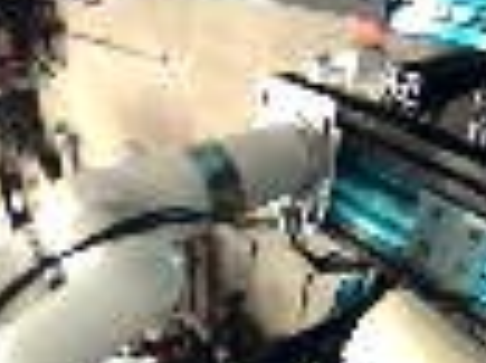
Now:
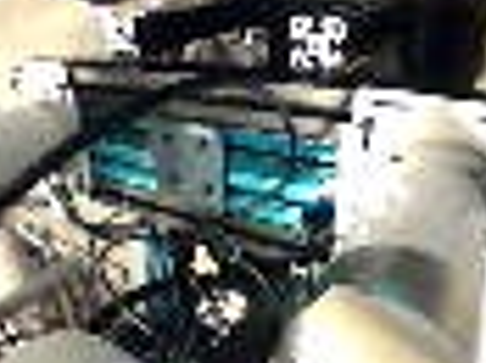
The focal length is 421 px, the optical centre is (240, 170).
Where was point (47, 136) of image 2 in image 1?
[299, 166]
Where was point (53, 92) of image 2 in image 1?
[313, 122]
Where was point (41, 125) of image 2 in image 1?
[294, 153]
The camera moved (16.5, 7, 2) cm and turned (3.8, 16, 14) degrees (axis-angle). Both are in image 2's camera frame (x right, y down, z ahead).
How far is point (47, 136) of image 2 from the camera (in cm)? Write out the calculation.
In image 1: (299, 166)
Lens distortion: too large to triangulate
Depth ≈ 47.6 cm
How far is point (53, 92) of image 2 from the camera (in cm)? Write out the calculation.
In image 1: (313, 122)
Lens distortion: too large to triangulate
Depth ≈ 49.1 cm
